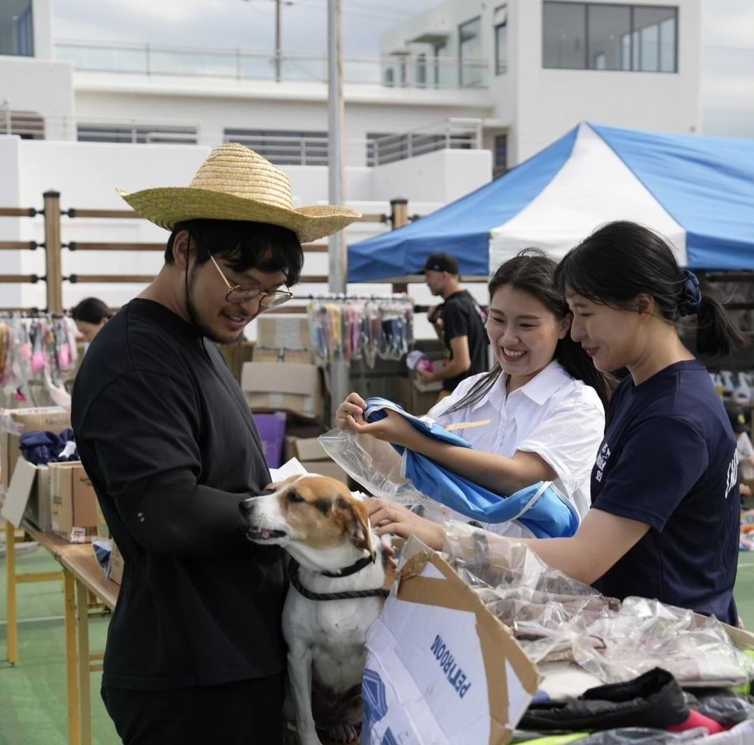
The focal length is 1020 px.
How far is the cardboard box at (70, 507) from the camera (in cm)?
398.6
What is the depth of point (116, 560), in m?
3.120
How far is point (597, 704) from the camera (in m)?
1.365
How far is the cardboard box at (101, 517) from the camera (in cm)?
375.2
